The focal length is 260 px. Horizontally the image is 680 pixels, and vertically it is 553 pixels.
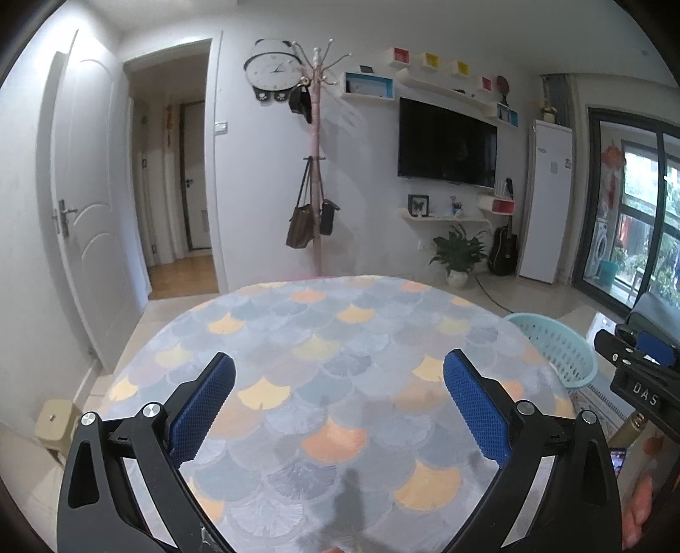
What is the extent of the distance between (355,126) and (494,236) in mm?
1760

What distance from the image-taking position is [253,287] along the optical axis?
472 mm

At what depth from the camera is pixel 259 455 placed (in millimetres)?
186

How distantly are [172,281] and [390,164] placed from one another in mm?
2282

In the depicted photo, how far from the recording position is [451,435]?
202 millimetres

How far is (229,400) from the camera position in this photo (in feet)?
0.791

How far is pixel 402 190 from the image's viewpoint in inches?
74.73

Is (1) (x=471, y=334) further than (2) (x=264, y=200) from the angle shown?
No

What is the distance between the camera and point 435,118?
1652 mm

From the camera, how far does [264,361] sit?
0.302 meters

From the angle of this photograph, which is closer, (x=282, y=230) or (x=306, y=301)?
(x=306, y=301)

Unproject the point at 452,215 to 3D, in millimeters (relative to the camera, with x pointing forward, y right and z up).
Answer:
(2065, 975, 568)

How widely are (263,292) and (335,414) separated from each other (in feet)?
0.911

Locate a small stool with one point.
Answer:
(55, 426)

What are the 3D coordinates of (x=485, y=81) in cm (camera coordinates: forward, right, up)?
(161.1, 135.5, 186.7)

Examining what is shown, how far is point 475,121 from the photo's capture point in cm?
173.1

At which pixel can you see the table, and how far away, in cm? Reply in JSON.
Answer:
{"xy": [323, 340], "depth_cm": 34.2}

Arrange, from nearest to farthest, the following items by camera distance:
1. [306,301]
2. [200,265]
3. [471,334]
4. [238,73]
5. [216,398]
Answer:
[216,398] < [471,334] < [306,301] < [238,73] < [200,265]

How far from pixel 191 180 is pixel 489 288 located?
3561mm
